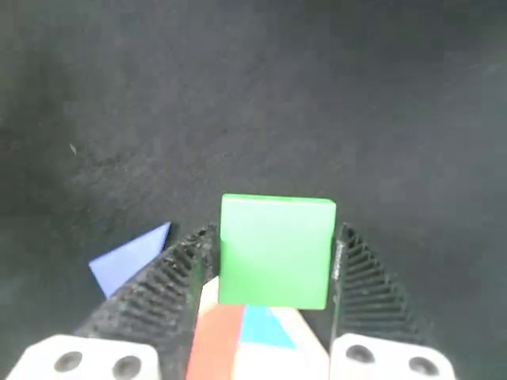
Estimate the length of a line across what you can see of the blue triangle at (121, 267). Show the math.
Actual size ≈ 4.1 cm
Edge pixels: (97, 280), (162, 246)
Size in pixels = √((162 - 97)² + (280 - 246)²) = 73 px
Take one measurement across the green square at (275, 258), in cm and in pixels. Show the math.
Actual size ≈ 4.0 cm
Edge pixels: (273, 306), (279, 196)
Size in pixels = √((279 - 273)² + (306 - 196)²) = 110 px
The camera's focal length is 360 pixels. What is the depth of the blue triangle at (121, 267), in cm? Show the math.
Depth = focal length × actual size / size in pixels = 360 × 4.1 / 73 = 20.2 cm
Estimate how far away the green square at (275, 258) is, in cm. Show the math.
Depth = focal length × actual size / size in pixels = 360 × 4.0 / 110 = 13.1 cm
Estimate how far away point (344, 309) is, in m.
0.088
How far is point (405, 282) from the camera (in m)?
0.214
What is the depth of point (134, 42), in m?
0.204
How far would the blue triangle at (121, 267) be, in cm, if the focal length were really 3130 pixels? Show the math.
Depth = focal length × actual size / size in pixels = 3130 × 4.1 / 73 = 175.8 cm
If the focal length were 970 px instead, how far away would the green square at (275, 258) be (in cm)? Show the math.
Depth = focal length × actual size / size in pixels = 970 × 4.0 / 110 = 35.3 cm
